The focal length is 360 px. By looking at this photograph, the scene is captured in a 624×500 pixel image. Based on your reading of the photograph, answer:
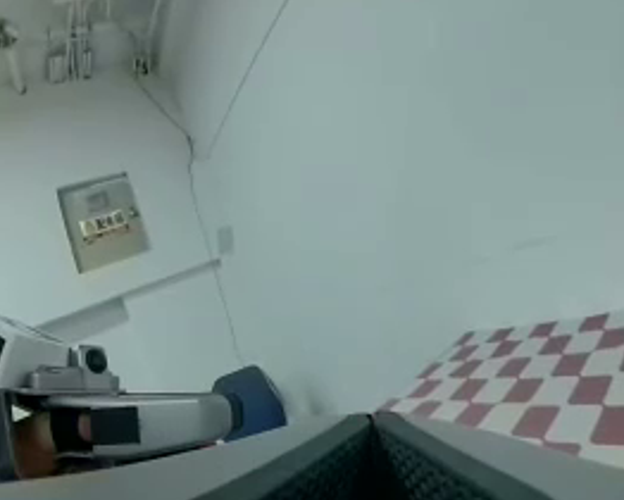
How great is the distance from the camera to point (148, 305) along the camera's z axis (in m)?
2.20

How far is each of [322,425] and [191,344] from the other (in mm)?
2351

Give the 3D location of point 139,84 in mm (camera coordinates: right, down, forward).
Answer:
(-1280, -1174, 2409)

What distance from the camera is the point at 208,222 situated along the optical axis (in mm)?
2413

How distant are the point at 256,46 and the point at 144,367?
6.220 feet

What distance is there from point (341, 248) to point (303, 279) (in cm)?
38.9

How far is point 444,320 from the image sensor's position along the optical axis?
42.80 inches

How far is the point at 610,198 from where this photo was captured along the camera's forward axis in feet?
1.93

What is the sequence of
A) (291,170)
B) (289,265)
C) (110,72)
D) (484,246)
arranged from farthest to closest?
1. (110,72)
2. (289,265)
3. (291,170)
4. (484,246)

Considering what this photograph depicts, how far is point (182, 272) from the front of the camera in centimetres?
231.5

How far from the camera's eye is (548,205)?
0.71 m

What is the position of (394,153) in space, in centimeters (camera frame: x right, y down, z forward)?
(24.4, -29.4, 104.4)

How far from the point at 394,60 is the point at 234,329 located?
76.56 inches

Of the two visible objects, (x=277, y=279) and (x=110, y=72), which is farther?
(x=110, y=72)

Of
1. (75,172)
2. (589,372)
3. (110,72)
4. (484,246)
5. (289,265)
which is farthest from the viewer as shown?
(110,72)

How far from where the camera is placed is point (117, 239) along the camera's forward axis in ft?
7.16

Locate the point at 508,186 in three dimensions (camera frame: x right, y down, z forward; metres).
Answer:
(0.474, -0.154, 0.781)

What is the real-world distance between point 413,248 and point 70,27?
2.38 metres

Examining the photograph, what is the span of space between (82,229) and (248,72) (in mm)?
1414

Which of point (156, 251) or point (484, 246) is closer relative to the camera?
point (484, 246)

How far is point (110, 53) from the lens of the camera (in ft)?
7.26

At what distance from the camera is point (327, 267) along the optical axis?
5.025 ft

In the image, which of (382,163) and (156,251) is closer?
(382,163)
